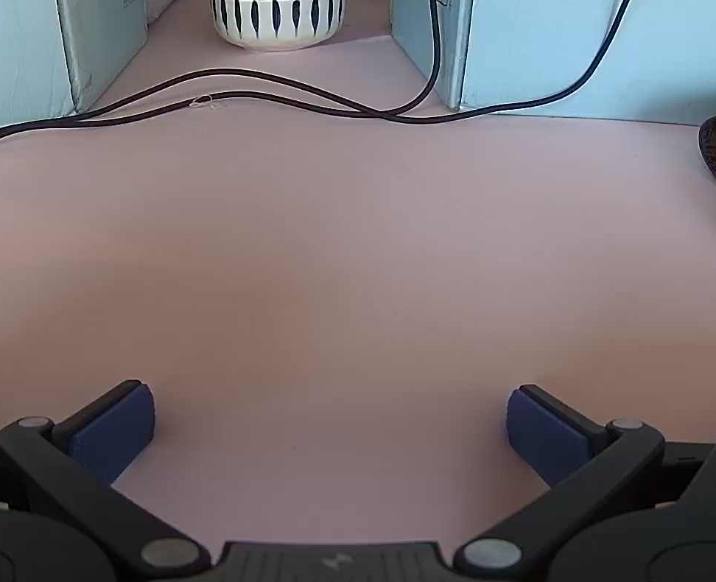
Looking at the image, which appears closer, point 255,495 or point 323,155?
point 255,495

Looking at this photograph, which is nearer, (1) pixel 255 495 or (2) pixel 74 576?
(2) pixel 74 576

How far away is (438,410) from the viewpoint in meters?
0.153

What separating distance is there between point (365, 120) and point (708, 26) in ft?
0.790

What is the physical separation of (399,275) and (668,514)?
14.3 cm

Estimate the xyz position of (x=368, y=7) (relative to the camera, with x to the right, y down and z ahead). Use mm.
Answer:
(13, -286, 505)

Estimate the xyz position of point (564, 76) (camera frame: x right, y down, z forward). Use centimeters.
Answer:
(12.5, -12.7, 29.6)

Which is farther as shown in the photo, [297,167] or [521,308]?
[297,167]

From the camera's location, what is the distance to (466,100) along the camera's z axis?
11.85 inches

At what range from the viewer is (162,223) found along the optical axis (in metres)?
0.214

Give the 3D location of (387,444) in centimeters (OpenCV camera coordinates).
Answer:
(0.8, 4.1, 14.4)

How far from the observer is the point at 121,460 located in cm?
11.5

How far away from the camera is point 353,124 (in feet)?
0.948

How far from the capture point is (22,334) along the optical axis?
16.3cm

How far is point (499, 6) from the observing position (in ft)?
0.863

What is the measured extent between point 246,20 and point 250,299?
0.879 ft

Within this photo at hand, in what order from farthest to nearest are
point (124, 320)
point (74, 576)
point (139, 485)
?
point (124, 320), point (139, 485), point (74, 576)

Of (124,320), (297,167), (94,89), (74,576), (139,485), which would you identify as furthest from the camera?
(94,89)

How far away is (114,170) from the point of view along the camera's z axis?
0.246 m

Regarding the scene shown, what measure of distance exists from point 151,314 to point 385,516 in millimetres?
101

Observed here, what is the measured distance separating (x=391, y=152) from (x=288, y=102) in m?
0.077

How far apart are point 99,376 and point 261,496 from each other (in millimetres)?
64

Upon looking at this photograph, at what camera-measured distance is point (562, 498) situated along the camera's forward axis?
6.9 cm
